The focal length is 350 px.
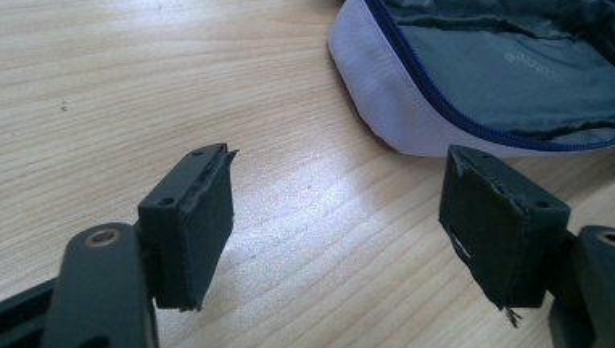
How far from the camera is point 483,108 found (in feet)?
0.63

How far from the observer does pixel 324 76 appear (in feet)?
0.63

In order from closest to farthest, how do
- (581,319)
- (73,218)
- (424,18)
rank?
(581,319) < (73,218) < (424,18)

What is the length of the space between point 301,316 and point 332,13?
181 mm

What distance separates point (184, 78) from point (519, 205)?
15.4 cm

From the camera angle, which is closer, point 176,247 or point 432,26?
point 176,247

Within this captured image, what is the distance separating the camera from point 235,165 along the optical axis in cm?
15.4

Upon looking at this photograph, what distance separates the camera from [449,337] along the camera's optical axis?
135 mm

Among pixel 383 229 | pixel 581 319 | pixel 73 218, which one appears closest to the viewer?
pixel 581 319

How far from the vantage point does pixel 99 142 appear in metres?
0.15

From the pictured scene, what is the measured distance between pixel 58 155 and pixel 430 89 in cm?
15.0

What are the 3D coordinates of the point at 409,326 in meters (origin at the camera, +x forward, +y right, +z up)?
(0.134, 0.040, -0.059)

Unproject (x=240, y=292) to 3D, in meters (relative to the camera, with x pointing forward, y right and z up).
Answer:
(0.128, -0.024, -0.043)

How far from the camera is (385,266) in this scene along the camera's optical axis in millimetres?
144

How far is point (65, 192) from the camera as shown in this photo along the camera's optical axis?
0.440ft

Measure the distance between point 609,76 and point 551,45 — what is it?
0.140ft

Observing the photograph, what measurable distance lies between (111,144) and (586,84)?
280mm

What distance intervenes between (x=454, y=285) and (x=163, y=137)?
5.52 inches

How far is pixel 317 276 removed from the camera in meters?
0.14

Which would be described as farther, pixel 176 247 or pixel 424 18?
pixel 424 18

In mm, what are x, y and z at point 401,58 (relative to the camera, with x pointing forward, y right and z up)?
(148, 40, 49)

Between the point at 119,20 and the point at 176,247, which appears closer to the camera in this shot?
the point at 176,247

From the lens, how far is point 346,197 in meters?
0.16
